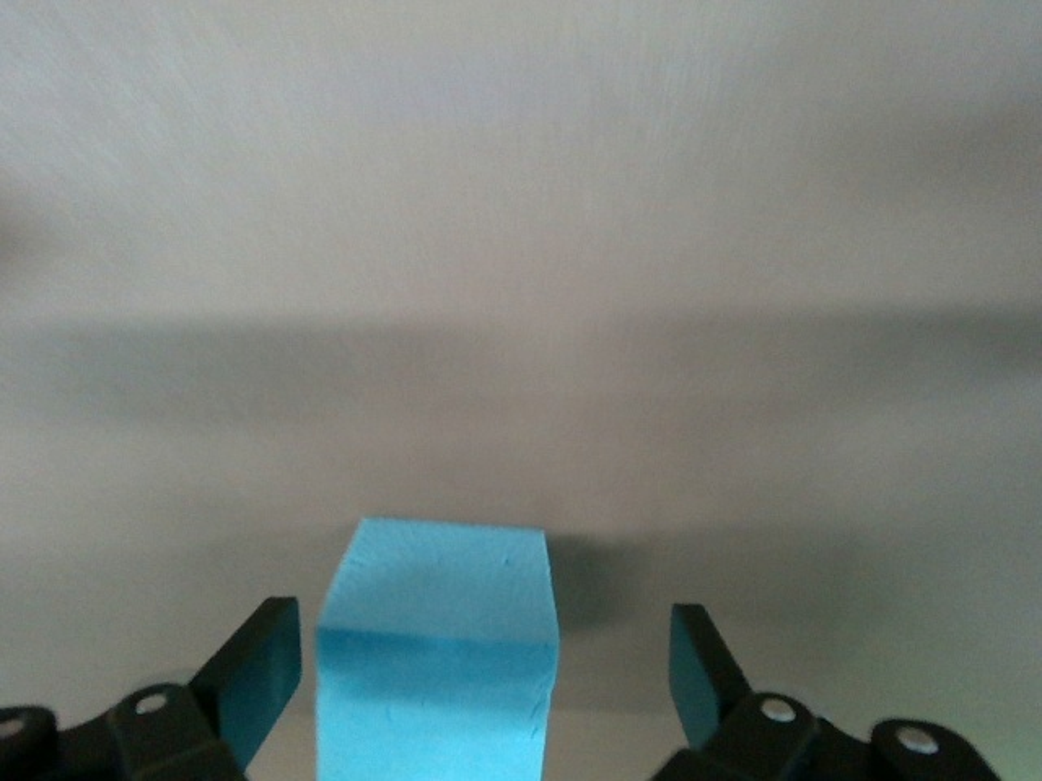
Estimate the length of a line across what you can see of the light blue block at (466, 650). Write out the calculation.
True size ≈ 5.6 cm
Edge pixels: (318, 650), (557, 650)
Apparent size = 557 − 318 = 239 px
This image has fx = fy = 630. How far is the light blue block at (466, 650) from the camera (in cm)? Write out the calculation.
Distance from the camera = focal length × true size / apparent size = 630 × 5.6 / 239 = 14.8 cm
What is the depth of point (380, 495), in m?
0.197
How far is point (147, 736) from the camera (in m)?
0.096
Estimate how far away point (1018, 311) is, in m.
0.188
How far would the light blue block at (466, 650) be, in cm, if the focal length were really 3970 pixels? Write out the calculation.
Distance from the camera = focal length × true size / apparent size = 3970 × 5.6 / 239 = 93.0 cm
